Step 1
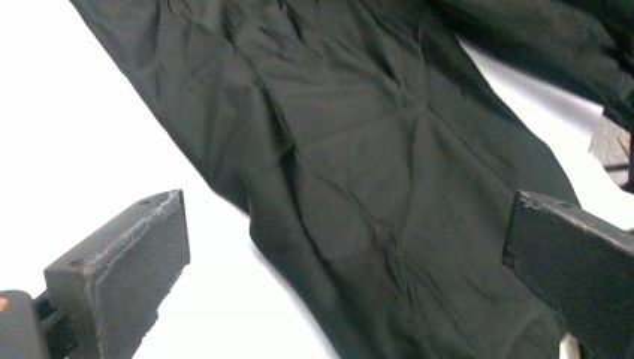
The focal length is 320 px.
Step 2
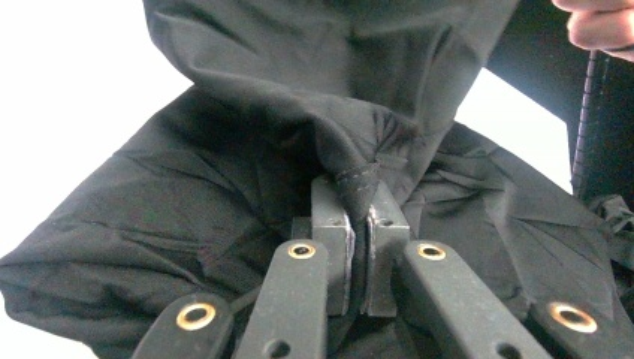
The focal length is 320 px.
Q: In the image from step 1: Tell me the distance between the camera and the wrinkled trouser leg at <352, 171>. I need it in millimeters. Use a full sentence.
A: Measured from the camera, the wrinkled trouser leg at <352, 171> is 147 millimetres away.
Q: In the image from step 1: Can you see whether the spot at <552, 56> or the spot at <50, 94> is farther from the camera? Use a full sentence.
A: Of the spot at <552, 56> and the spot at <50, 94>, the camera is farther from the spot at <552, 56>.
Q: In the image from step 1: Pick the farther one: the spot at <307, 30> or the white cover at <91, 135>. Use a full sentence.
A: Depth comparison of the spot at <307, 30> and the white cover at <91, 135>: the farther is the spot at <307, 30>.
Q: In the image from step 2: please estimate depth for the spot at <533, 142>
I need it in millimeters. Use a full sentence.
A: The camera is separated from the spot at <533, 142> by 292 millimetres.
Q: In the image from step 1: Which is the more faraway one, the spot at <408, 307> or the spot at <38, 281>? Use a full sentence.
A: Between the spot at <408, 307> and the spot at <38, 281>, the more distant from the lens is the spot at <408, 307>.
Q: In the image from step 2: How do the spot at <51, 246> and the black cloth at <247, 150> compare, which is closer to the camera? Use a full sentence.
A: For the spot at <51, 246> versus the black cloth at <247, 150>, closer to the camera is the spot at <51, 246>.
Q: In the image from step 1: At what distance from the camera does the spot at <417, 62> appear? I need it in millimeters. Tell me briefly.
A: The spot at <417, 62> is at a depth of 197 millimetres.
